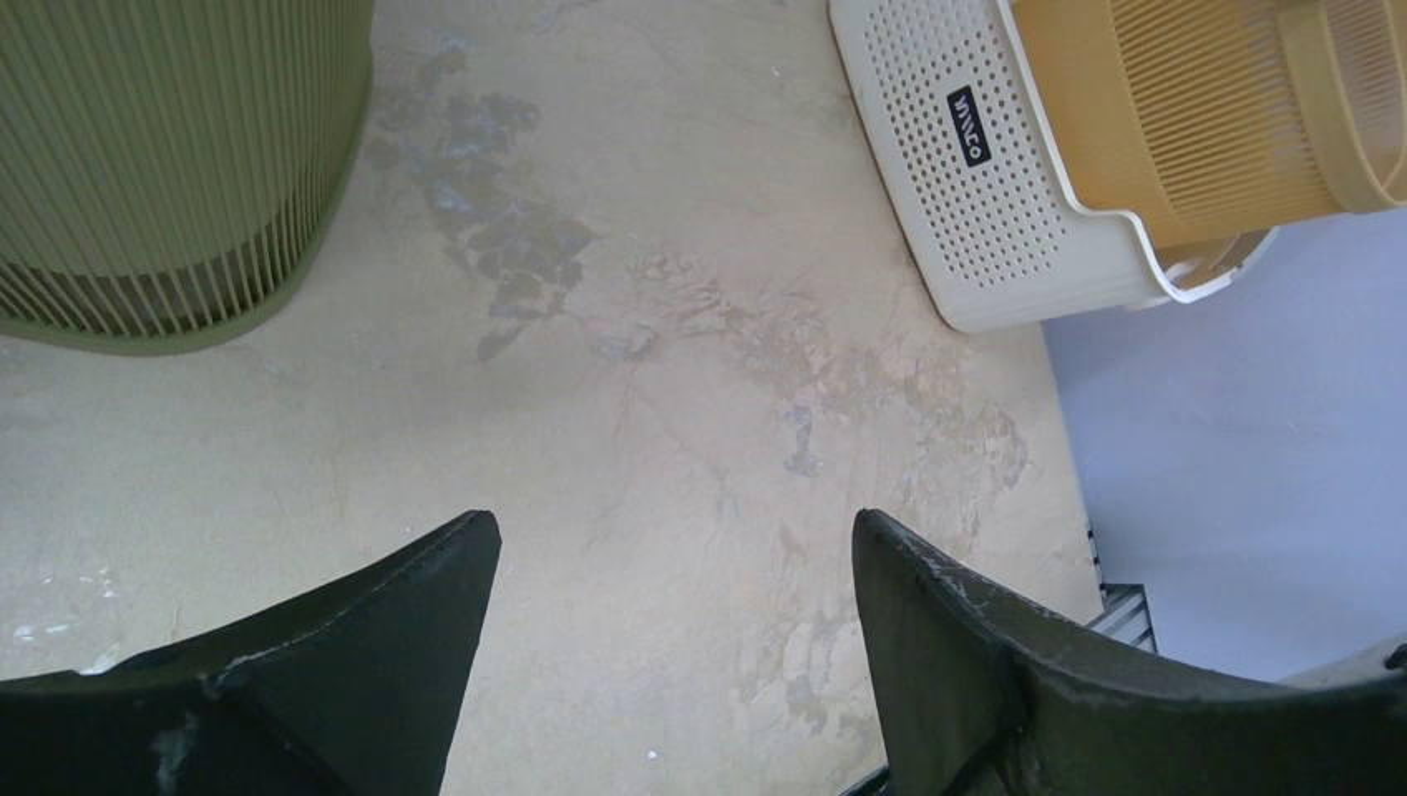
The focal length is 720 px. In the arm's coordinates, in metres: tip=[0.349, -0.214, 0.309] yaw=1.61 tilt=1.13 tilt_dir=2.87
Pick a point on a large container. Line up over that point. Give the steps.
Large container: pixel (183, 103)
Spot straight below the gripper: (409, 535)
Gap right in the image ≈ -0.102 m
Gap up in the image ≈ 0.105 m
Image right, in the arm's axes = (cos(yaw), sin(yaw)) = (cos(1.61), sin(1.61)) = (-0.039, 0.999)
Image up, in the arm's axes = (-sin(yaw), cos(yaw)) = (-0.999, -0.039)
Move = gap right × image right + gap up × image up = -0.102 × (-0.039, 0.999) + 0.105 × (-0.999, -0.039) = (-0.101, -0.106) m
New position = tip + move = (0.349, -0.214) + (-0.101, -0.106) = (0.248, -0.320) m
Length of the move = √((-0.101)² + (-0.106)²) = 0.146 m
Lined up already (within 0.02 m)? 0.146 ≥ 0.02, so no
